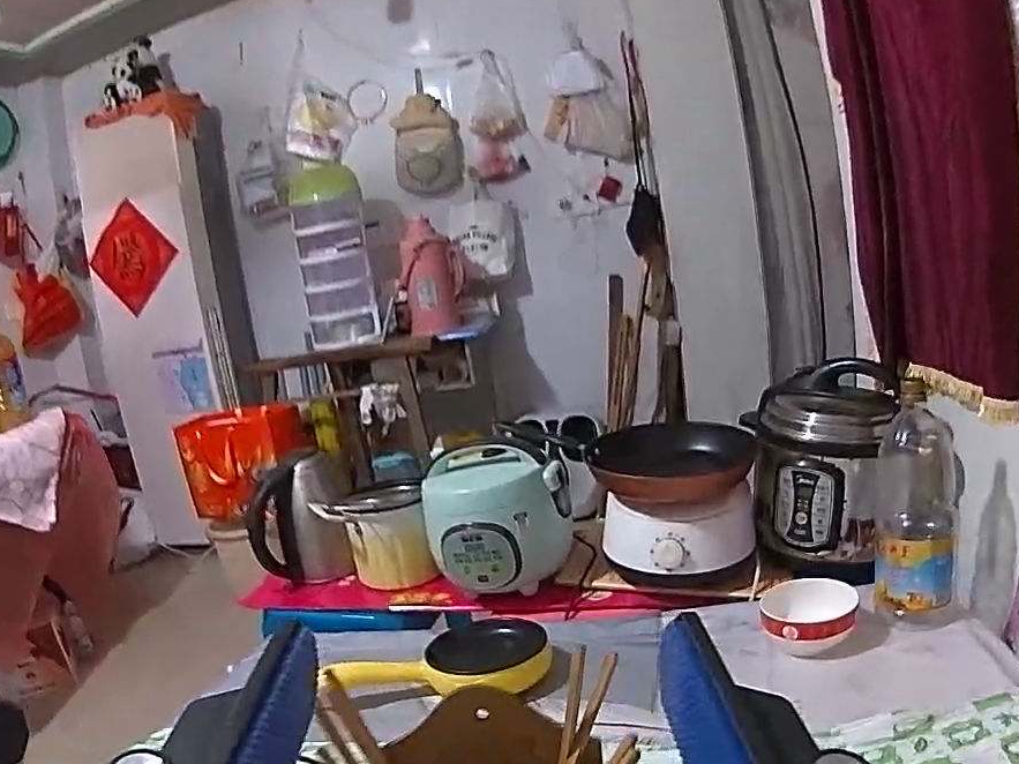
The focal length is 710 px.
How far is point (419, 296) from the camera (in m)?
2.180
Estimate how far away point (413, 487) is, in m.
1.158
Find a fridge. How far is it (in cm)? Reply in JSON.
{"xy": [177, 359], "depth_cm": 243.5}
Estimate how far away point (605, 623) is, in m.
0.931
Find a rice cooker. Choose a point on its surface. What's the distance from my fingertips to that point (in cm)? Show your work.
Where the fingertips would meet: pixel (495, 646), depth: about 12.9 cm
Rice cooker: pixel (497, 506), depth: about 98.1 cm
Forward = object depth - fingertip depth = 98.1 - 12.9 = 85.2 cm
Right of the fingertips: about 1.0 cm
Down from the fingertips: about 4.0 cm
Distance = sqrt(forward^2 + right^2 + down^2) = sqrt(85.2^2 + 1.0^2 + 4.0^2) = 85.3 cm
